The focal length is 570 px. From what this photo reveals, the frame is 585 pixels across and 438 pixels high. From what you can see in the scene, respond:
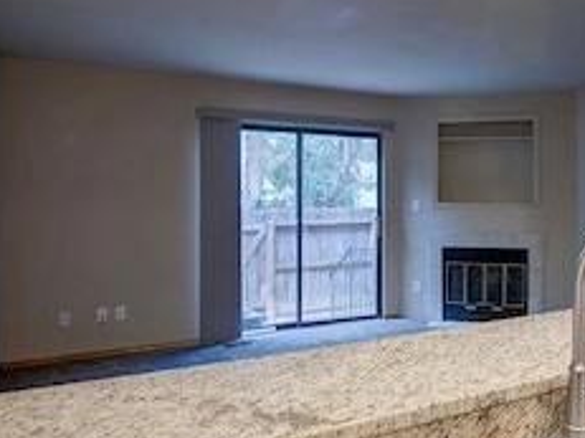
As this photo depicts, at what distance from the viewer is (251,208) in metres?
6.09

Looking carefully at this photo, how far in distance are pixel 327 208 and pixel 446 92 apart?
1.81m

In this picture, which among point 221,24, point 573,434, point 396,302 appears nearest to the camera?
point 573,434

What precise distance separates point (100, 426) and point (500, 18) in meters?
3.18

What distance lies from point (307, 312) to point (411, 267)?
1255mm

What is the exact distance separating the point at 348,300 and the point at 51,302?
2.76 m

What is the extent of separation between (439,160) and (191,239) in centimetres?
271

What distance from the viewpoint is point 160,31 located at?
4.10 m

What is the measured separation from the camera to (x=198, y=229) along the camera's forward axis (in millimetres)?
5816

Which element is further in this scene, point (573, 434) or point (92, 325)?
point (92, 325)

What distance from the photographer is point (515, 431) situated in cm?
99

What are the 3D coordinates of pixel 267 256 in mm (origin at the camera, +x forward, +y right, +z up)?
(6144, -128, -372)

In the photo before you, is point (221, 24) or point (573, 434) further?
point (221, 24)

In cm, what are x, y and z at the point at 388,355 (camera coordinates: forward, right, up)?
(120, 22, -29)

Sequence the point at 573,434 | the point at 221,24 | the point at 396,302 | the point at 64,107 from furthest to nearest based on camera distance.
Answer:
1. the point at 396,302
2. the point at 64,107
3. the point at 221,24
4. the point at 573,434

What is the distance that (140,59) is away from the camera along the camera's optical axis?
5061 mm

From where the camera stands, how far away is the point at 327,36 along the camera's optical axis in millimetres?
3893

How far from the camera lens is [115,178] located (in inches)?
221

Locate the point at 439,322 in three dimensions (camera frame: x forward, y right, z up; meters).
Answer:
(6.24, 1.73, -1.16)

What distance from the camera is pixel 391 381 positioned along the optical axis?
1.05 metres

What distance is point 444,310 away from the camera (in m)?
6.27

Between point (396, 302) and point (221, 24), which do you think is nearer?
point (221, 24)

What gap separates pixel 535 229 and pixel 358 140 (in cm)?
219
